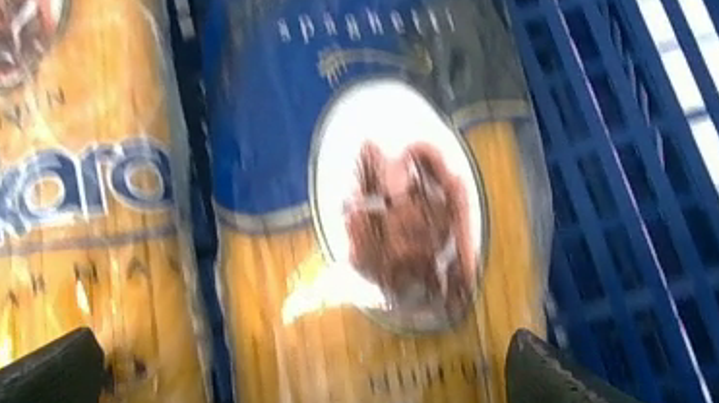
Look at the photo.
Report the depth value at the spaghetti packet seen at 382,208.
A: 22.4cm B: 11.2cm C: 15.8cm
C
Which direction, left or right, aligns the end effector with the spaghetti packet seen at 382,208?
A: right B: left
A
